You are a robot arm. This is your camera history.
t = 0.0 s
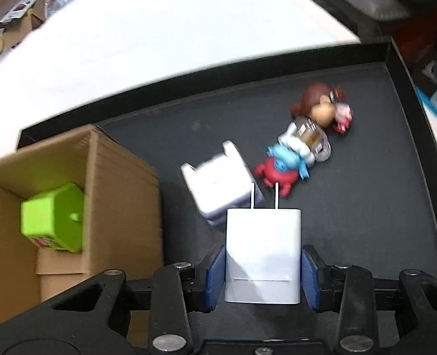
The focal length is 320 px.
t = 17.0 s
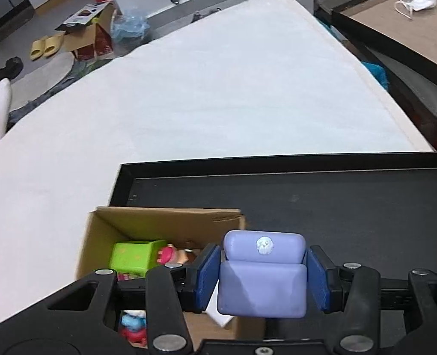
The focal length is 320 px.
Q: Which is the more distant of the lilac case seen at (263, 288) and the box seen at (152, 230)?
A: the box
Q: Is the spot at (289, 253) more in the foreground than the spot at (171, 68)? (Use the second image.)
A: yes
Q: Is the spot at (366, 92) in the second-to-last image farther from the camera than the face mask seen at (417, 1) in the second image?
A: no
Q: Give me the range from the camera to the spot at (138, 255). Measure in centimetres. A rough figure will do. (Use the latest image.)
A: about 31 cm
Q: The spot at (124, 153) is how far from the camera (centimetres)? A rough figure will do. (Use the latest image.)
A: about 47 cm
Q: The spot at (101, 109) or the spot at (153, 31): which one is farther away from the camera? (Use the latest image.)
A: the spot at (153, 31)
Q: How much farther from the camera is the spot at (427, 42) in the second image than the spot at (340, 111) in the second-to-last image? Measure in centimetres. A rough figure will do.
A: 22 cm
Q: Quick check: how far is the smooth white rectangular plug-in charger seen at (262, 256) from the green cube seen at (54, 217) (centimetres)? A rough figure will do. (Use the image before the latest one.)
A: about 18 cm
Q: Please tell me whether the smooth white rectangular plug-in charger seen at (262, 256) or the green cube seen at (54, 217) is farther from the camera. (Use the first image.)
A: the green cube
